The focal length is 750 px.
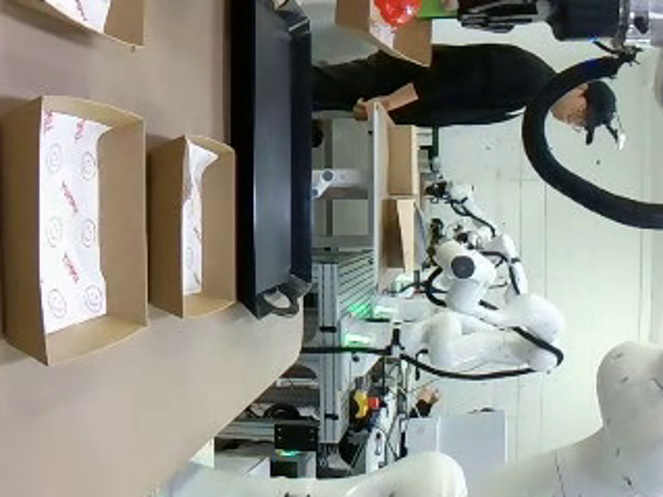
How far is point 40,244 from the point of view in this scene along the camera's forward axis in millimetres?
386

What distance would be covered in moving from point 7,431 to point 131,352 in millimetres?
183

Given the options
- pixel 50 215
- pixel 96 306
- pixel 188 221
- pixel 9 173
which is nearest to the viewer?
pixel 9 173

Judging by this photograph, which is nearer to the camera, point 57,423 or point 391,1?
point 57,423

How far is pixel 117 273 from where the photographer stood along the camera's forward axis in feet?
1.667

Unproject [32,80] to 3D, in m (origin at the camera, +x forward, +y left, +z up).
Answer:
(0.429, 0.182, 0.104)

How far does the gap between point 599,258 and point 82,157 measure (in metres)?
4.130

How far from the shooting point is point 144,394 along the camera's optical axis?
59.2 centimetres

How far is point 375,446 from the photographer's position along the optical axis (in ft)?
9.173

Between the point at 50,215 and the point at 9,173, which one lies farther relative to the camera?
the point at 50,215

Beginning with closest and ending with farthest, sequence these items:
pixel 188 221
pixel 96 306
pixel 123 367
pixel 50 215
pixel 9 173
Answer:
pixel 9 173
pixel 50 215
pixel 96 306
pixel 123 367
pixel 188 221

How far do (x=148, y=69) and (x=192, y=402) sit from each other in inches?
12.18

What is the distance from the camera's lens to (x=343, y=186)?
9.613ft

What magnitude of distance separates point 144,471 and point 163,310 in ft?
0.452

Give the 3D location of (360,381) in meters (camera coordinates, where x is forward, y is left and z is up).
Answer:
(2.818, -0.111, -0.502)

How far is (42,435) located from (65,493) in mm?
50

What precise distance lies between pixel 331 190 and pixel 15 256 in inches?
100.81

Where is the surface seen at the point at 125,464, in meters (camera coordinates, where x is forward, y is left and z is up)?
(0.548, 0.158, -0.165)

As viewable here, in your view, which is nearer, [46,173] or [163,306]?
[46,173]

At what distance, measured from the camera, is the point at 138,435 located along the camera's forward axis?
0.572 m

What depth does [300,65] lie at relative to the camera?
3.305ft

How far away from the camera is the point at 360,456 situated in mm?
2660

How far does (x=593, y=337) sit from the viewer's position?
13.704 feet
